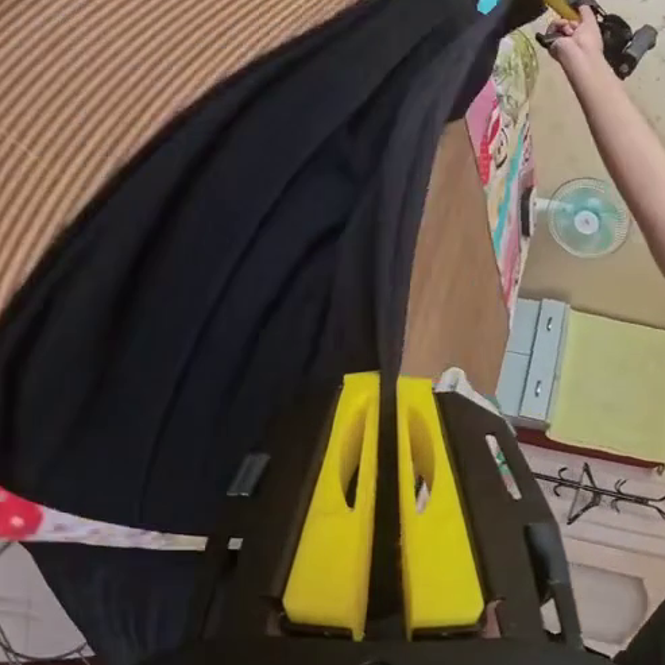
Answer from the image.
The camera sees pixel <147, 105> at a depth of 20.5 cm.
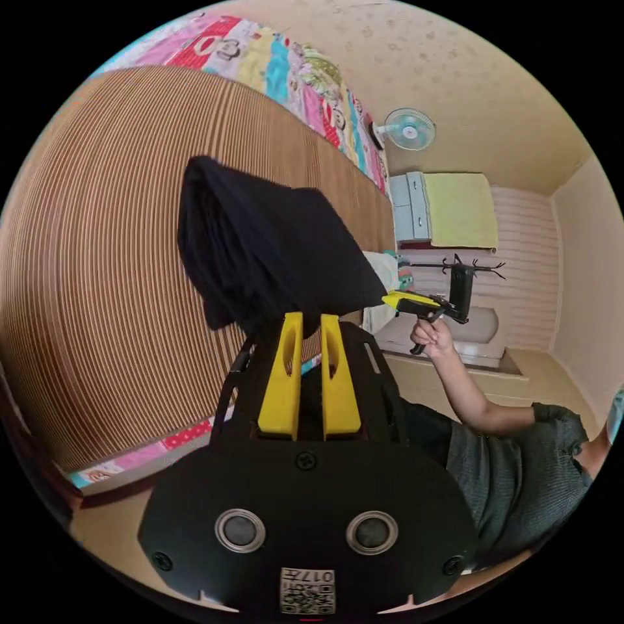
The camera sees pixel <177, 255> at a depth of 21.6 cm.
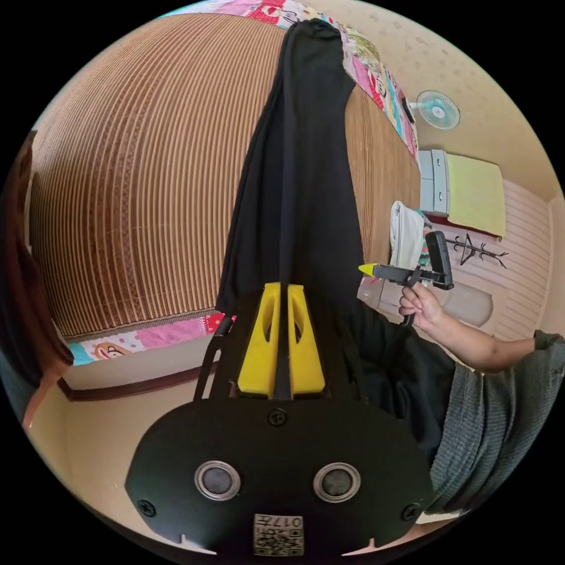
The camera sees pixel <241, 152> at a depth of 19.8 cm.
